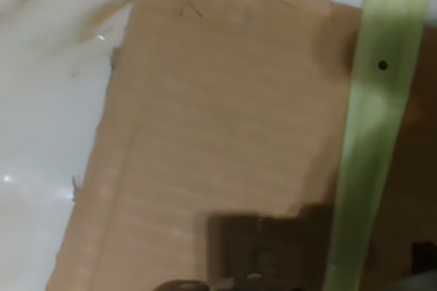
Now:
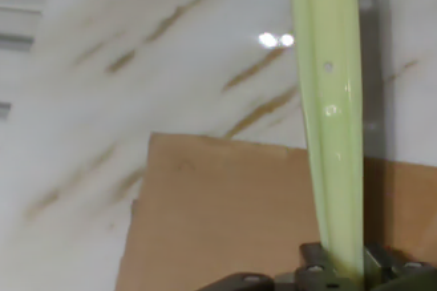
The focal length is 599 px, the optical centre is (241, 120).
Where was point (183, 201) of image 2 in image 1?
[174, 52]
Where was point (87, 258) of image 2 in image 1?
[41, 113]
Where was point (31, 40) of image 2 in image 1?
out of view
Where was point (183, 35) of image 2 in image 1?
out of view
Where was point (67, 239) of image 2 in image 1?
[13, 85]
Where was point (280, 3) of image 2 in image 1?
out of view
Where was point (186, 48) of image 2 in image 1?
out of view
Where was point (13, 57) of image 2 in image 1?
out of view
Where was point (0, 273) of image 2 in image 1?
out of view
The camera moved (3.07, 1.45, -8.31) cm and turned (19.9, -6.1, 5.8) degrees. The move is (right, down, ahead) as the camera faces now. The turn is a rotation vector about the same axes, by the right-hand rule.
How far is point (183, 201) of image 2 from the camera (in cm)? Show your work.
Match in image 1: (174, 52)
Lens distortion: small
With the camera's turn undone = (174, 52) rotated by (-19.9, 6.1, -5.8) degrees = (242, 267)
Shift in y = 267 - 201 = 66 px
Pixels from centre = 267 - 120 = 147 px
Depth = (focal length * move down - pixels from centre * move ahead) / shift = (599 * 1.45 - 147 * (-8.31)) / 66 = (868.55 - (-1221.57)) / 66 = 2090.12 / 66 = 31.7 cm
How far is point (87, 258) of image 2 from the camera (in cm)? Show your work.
Match in image 1: (41, 113)
Lens distortion: small
With the camera's turn undone = (41, 113) rotated by (-19.9, 6.1, -5.8) degrees = (111, 344)
Shift in y = 344 - 258 = 86 px
Pixels from centre = 344 - 120 = 224 px
Depth = (focal length * move down - pixels from centre * move ahead) / shift = (599 * 1.45 - 224 * (-8.31)) / 86 = (868.55 - (-1861.44)) / 86 = 2729.99 / 86 = 31.7 cm
